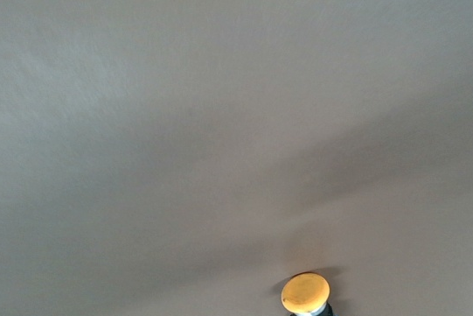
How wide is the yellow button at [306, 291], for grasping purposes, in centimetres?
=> 3.7 centimetres
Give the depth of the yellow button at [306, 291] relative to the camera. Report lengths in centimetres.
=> 26.2 centimetres
